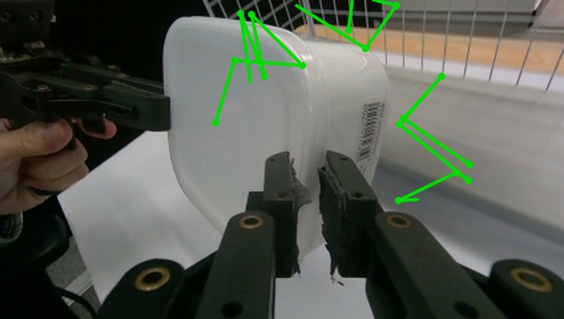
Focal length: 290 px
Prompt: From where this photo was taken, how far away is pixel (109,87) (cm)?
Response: 18.2 cm

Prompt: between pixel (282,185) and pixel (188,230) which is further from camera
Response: pixel (188,230)

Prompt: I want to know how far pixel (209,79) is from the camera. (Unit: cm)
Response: 16.7 cm

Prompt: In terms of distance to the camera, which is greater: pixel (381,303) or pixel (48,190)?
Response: pixel (48,190)

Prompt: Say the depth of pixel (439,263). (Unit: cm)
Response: 5.6 cm

